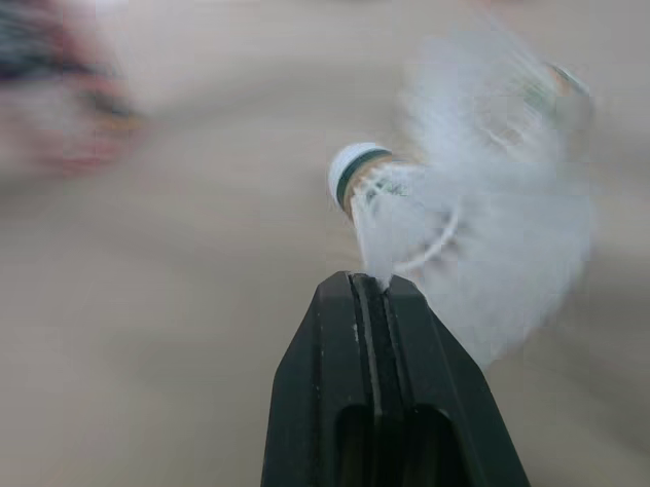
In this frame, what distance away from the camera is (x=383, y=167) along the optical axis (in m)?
0.135

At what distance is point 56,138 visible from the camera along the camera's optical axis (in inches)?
9.06

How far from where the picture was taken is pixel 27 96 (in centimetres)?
21.2

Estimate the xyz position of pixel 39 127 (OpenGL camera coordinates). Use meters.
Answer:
(-0.162, 0.065, -0.224)

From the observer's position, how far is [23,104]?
0.214m

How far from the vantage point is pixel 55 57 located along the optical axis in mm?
210

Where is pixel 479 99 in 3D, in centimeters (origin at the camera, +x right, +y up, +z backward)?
(8.5, 8.0, -21.9)

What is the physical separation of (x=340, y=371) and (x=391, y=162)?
9.2 centimetres

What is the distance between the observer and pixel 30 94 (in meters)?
0.212

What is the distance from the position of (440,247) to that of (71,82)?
21.9cm

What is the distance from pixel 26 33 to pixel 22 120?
0.048 m

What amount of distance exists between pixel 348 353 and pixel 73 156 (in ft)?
0.804

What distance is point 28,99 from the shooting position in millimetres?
213

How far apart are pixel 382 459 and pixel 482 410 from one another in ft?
0.055

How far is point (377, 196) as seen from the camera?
128 millimetres

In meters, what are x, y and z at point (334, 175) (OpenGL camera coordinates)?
(0.004, 0.026, -0.152)

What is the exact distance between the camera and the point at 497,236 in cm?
13.8

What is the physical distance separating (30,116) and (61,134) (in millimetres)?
16
